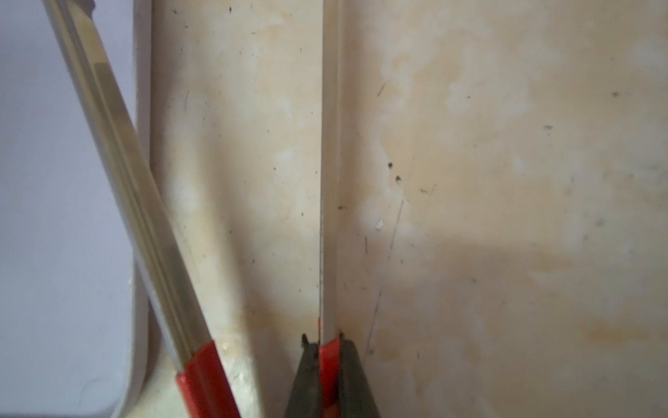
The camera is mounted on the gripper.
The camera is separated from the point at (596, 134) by 95mm.
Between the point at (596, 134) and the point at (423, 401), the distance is 101mm.
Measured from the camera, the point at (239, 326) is 107mm away.
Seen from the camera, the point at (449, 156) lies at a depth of 101mm.
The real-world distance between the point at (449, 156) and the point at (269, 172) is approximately 67mm.
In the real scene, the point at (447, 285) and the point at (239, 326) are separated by 77mm, point to point.
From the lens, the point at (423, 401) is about 96mm away.
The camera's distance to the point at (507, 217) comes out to 97mm.
